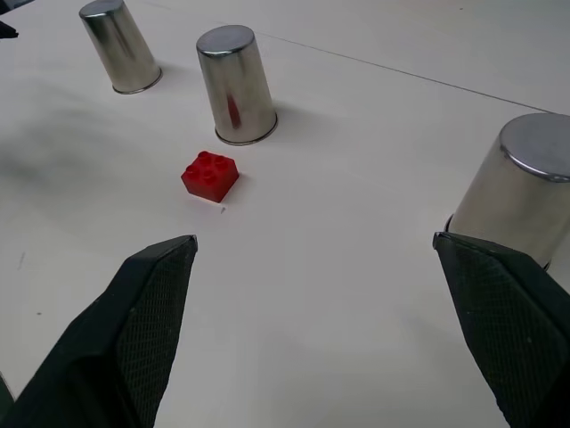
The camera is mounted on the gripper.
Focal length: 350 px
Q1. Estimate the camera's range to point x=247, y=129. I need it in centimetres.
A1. 30 centimetres

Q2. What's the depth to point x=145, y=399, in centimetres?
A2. 7 centimetres

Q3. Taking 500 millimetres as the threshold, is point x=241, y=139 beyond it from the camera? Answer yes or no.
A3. no

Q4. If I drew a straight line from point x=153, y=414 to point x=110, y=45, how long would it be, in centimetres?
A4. 38 centimetres

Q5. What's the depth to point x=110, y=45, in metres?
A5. 0.35 metres

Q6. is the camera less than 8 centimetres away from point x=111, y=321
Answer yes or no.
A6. yes

